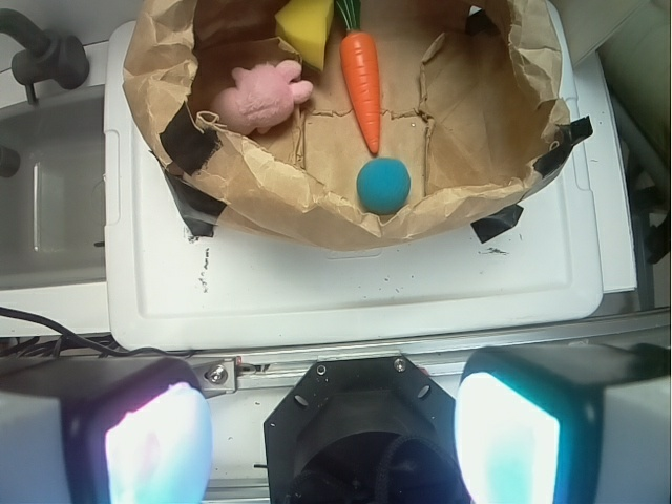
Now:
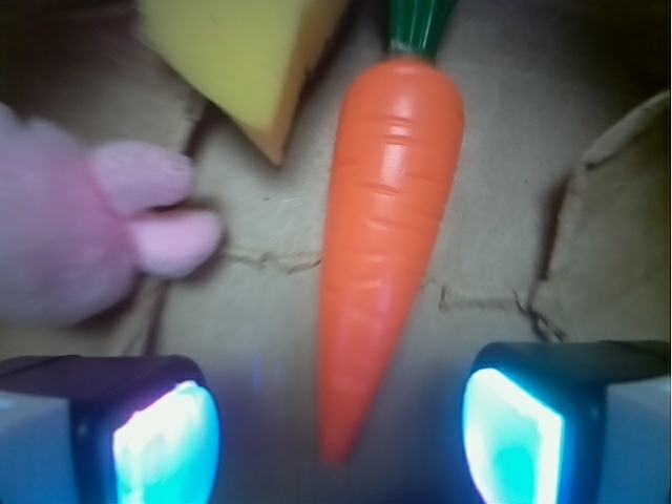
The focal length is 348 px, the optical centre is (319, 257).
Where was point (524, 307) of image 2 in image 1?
[417, 112]
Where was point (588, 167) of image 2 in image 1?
[423, 63]
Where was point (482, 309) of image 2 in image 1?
[404, 116]
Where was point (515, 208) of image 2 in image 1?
[409, 84]
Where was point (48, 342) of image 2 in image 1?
[266, 150]
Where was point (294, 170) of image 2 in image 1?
[337, 84]
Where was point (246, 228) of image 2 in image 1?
[325, 104]
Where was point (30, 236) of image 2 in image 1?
[279, 99]
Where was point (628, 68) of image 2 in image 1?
[442, 30]
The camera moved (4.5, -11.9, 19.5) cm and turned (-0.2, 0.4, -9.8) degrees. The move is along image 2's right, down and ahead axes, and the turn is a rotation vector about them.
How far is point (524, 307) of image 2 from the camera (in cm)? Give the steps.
Same point in image 1: (417, 112)
Lens distortion: small
Corrected for the turn = (417, 112) rotated by (0.2, -0.4, 9.8) degrees = (438, 129)
Disparity in y = 129 - 307 = -178 px
Pixels from centre = 129 - 257 = -128 px
Depth = (focal length × move down - pixels from centre × move ahead) / disparity = (348 × (-11.9) - (-128) × 19.5) / (-178) = (-4141.2 - (-2496)) / (-178) = -1645.2 / (-178) = 9.2 cm
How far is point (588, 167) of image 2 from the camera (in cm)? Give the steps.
Same point in image 1: (423, 63)
Lens distortion: too large to triangulate
Estimated depth ≈ 7.8 cm
